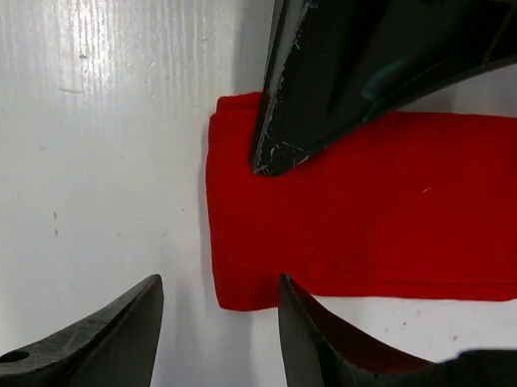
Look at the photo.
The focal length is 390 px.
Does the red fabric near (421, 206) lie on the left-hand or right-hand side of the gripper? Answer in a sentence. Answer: To grasp the red fabric, the jaws have to slide right.
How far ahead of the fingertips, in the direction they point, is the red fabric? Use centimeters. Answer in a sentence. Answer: Measured along the approach axis, the fingertips are short of the red fabric by 4.5 cm.
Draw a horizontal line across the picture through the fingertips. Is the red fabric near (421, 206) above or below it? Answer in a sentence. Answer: In the picture, the red fabric near (421, 206) is above the fingertips.
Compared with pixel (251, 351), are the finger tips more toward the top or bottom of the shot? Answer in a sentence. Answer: The finger tips are closer to the top edge than pixel (251, 351).
